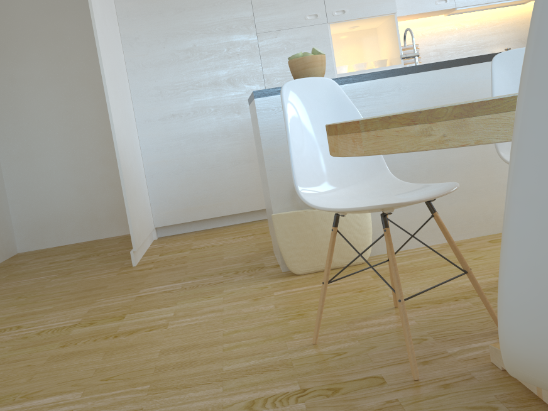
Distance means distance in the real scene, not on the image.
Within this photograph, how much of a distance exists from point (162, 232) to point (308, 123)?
9.98 feet

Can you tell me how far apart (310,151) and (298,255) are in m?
0.99

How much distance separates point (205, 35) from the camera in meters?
4.48

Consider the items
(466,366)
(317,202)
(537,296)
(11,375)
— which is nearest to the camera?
(537,296)

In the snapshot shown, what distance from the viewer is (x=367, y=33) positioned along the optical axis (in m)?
5.18

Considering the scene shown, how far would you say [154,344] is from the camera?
7.08 feet

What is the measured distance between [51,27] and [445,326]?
4.48 meters

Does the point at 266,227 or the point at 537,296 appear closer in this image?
the point at 537,296

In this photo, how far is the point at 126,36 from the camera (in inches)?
174

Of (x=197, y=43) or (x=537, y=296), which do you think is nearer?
(x=537, y=296)

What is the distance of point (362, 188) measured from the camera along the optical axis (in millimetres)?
1962

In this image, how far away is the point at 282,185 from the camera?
2873 mm

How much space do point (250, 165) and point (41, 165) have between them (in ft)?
6.53

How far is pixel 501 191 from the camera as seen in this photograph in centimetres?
298

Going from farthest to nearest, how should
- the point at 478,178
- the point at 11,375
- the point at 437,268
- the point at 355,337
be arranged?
1. the point at 478,178
2. the point at 437,268
3. the point at 11,375
4. the point at 355,337

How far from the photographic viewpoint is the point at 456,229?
9.79 ft

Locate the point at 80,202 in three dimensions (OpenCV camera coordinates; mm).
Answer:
(-1793, -27, 5146)

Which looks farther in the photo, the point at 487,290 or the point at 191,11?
the point at 191,11

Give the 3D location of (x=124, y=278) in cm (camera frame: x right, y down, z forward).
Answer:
(-91, 44, 340)

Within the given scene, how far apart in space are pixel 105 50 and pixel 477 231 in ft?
8.56

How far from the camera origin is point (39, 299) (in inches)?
126

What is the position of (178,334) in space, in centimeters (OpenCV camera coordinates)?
(-38, 51, 223)

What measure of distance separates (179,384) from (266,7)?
3508 mm
